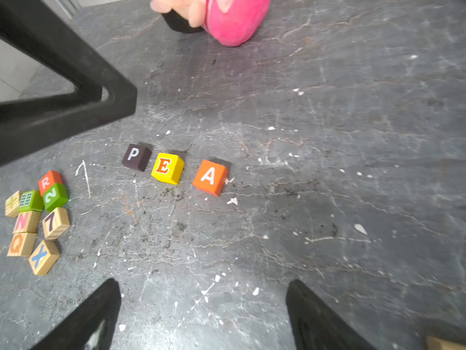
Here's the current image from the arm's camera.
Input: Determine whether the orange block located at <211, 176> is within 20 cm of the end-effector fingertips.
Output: yes
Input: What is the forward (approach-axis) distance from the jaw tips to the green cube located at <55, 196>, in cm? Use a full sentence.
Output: Along the tool axis, the green cube located at <55, 196> sits beyond the tool tip by 17.9 cm.
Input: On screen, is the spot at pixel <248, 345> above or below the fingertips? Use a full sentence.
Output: In the 2D image, the spot at pixel <248, 345> is below the fingertips.
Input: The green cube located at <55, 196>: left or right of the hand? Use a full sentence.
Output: Relative to my fingers, the green cube located at <55, 196> is on my left.
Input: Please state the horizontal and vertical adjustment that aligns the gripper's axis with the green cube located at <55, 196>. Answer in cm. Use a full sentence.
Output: Aligning the claw with the green cube located at <55, 196> in the tool frame takes 22.1 cm to the left and 6.6 cm down.
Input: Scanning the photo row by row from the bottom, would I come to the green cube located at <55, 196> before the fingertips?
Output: No.
